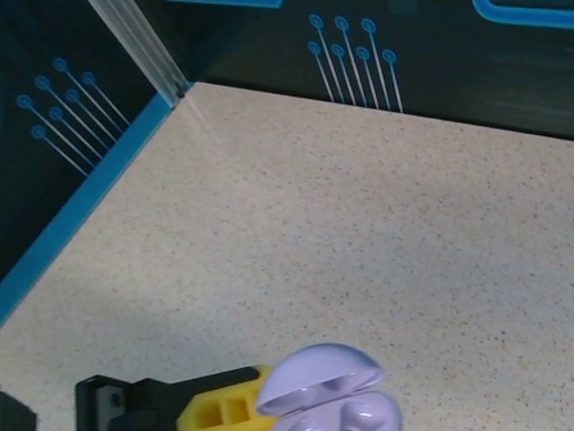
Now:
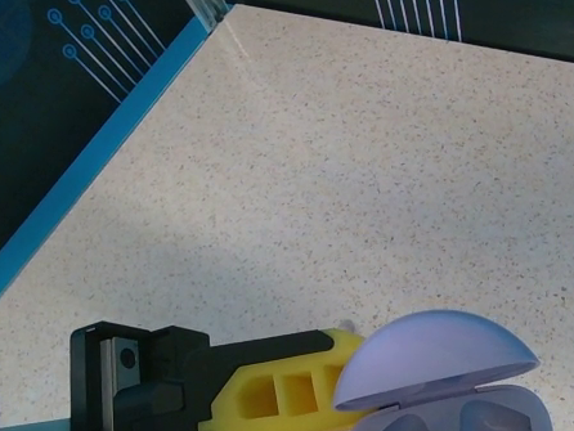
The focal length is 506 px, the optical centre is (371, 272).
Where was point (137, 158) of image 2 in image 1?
[104, 229]
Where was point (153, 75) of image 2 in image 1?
[119, 149]
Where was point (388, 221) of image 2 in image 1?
[343, 279]
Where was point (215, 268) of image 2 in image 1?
[183, 330]
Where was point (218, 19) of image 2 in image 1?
[180, 96]
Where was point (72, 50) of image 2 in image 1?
[41, 131]
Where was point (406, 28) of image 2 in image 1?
[352, 102]
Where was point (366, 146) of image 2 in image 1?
[320, 209]
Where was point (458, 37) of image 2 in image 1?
[400, 109]
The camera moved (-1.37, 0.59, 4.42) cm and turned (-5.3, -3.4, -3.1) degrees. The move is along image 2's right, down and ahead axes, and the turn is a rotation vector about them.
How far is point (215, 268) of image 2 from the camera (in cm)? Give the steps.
In image 1: (183, 330)
Lens distortion: small
Without the rotation = (183, 330) rotated by (5.3, 3.4, 3.1) degrees = (216, 273)
Parallax in y = 273 − 268 = 5 px, too small to triangulate
Estimated depth ≈ 55.5 cm
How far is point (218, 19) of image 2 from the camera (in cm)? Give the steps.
In image 1: (180, 96)
Lens distortion: small
Without the rotation = (180, 96) rotated by (5.3, 3.4, 3.1) degrees = (218, 36)
Parallax in y = 36 − 19 = 17 px
Pixels from centre = 36 − 272 = -236 px
Depth = (focal length × move down − pixels from centre × move ahead) / parallax = (506 × 0.59 − (-236) × 4.42) / 17 = (298.54 − (-1043.12)) / 17 = 1341.66 / 17 = 78.9 cm
